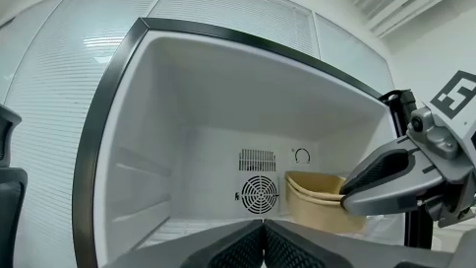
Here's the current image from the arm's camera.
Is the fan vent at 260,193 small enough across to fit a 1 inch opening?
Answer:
No.
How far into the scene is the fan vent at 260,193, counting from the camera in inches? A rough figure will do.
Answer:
12 inches.
